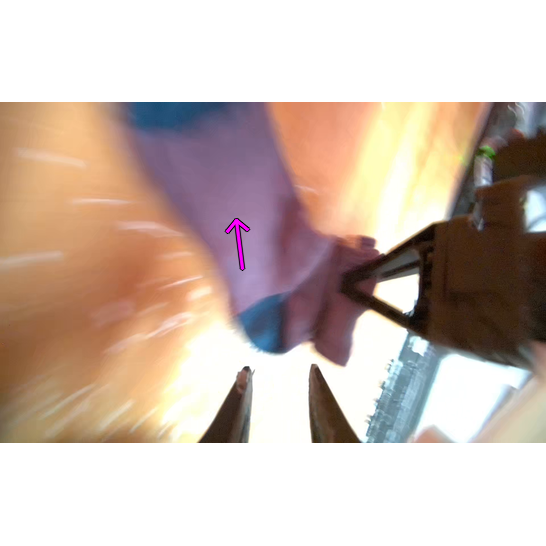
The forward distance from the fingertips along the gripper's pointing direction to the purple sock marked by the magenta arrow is 0.08 meters.
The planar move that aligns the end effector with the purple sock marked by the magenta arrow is 0.03 meters left and 0.05 meters up.
